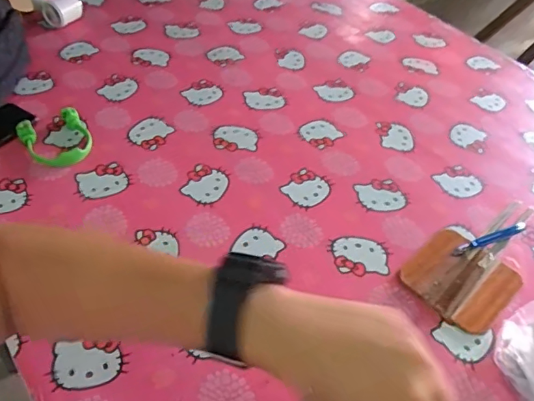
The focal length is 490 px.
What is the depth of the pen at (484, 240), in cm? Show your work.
Edges: (452, 253), (526, 226)
Actual span across the view ≈ 9.5 cm
Span in the image = √((526 - 452)² + (253 - 226)²) = 79 px
Depth = focal length · actual span / span in the image = 490 · 9.5 / 79 = 58.9 cm
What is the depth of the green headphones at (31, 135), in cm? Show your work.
Edges: (26, 149), (89, 130)
Actual span across the view ≈ 11.1 cm
Span in the image = √((89 - 26)² + (149 - 130)²) = 66 px
Depth = focal length · actual span / span in the image = 490 · 11.1 / 66 = 82.4 cm
